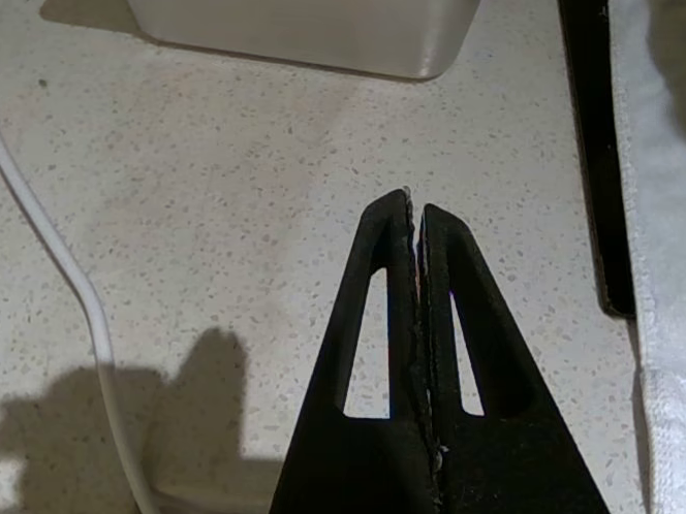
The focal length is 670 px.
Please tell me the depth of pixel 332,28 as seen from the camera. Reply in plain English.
The depth of pixel 332,28 is 14.7 inches.
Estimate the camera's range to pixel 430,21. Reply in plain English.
Seen from the camera, pixel 430,21 lies at a depth of 14.0 inches.
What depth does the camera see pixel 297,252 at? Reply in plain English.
Seen from the camera, pixel 297,252 lies at a depth of 13.4 inches.
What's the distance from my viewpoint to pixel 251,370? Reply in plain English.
Pixel 251,370 sits 12.0 inches from the camera.
